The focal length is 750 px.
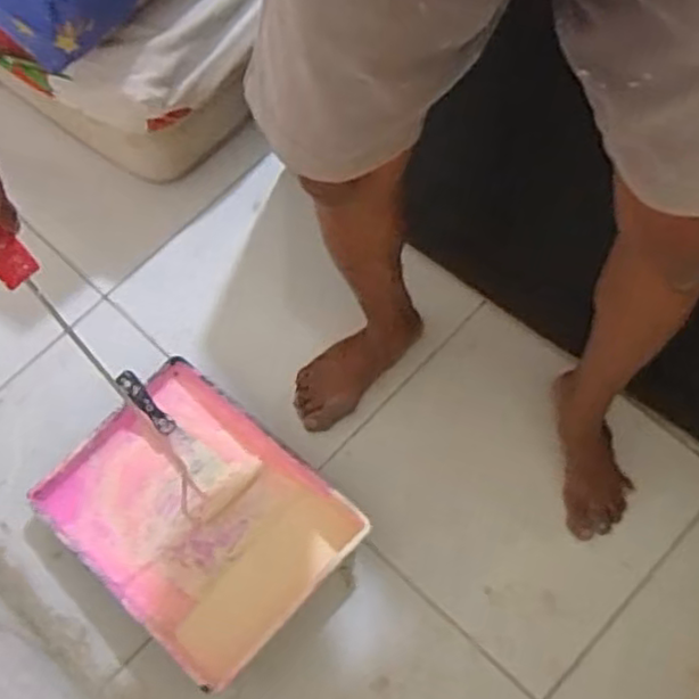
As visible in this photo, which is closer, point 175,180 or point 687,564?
point 687,564

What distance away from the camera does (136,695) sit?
0.887m

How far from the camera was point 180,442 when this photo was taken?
0.972 m

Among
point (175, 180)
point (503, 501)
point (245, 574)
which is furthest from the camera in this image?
point (175, 180)

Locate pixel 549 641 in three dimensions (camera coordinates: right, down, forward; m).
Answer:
(0.253, 0.373, 0.954)

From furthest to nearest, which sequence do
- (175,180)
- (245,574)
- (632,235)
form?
(175,180) → (245,574) → (632,235)

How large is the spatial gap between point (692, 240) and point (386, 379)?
527 mm

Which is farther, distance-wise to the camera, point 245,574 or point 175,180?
point 175,180

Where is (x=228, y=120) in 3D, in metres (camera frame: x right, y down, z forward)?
(-0.185, -0.341, 1.165)

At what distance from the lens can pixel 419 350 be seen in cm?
109.7

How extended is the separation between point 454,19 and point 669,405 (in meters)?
0.735

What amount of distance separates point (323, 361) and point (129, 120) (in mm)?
410

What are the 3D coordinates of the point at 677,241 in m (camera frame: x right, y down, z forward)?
(0.249, -0.079, 0.619)

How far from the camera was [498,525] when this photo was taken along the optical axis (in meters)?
1.008

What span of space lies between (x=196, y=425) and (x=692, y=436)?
67.5cm

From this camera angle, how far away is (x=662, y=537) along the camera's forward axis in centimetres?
101.3

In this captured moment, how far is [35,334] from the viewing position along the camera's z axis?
1.064 meters

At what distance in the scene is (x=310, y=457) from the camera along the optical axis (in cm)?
102.0

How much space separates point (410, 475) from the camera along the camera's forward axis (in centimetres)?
103.5

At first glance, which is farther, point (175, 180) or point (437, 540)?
point (175, 180)

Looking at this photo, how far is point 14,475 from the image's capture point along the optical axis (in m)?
0.968

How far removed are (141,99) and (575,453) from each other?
0.709 metres

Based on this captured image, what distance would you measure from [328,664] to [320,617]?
58mm
